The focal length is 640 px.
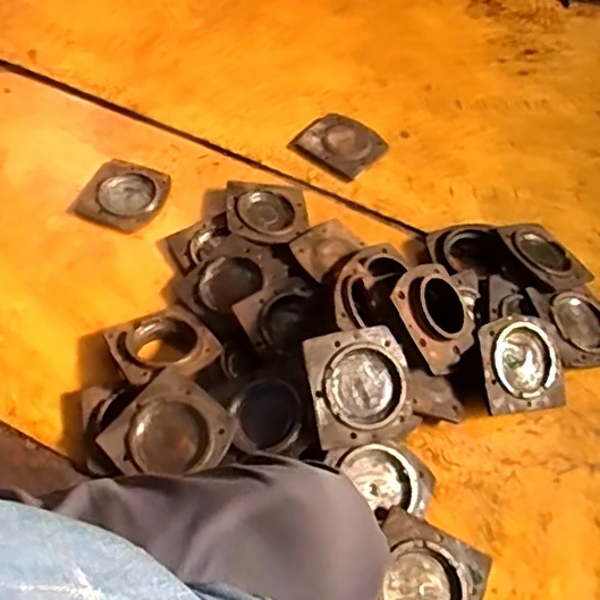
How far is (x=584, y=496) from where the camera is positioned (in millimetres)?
977

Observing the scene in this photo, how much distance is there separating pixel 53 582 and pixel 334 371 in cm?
69.7

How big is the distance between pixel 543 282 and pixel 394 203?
12.42 inches

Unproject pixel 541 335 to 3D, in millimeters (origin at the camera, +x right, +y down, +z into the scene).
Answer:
(382, 55, 1050)

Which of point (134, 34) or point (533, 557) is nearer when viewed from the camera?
point (533, 557)

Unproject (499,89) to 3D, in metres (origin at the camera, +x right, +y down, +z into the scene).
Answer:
(0.460, -0.489, 1.509)

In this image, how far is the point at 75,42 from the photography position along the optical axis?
4.892ft

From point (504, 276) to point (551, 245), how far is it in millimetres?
133

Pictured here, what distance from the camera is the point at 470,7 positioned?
1713 millimetres

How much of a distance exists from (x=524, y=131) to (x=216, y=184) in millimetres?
706

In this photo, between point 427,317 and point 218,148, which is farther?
point 218,148

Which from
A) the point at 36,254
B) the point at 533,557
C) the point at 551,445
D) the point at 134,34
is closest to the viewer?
the point at 533,557

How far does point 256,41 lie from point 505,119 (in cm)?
61.8

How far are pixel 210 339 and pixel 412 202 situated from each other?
52.0cm

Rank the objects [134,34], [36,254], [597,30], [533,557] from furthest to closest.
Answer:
[597,30], [134,34], [36,254], [533,557]

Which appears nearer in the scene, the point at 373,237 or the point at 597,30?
the point at 373,237

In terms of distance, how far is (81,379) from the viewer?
0.98 metres

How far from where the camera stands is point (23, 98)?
4.529ft

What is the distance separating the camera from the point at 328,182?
128.1 centimetres

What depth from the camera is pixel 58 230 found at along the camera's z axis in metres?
1.15

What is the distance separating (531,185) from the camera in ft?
4.41

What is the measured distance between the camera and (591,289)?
1.20 m

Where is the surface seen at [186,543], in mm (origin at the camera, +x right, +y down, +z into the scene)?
(-70, 149, 391)
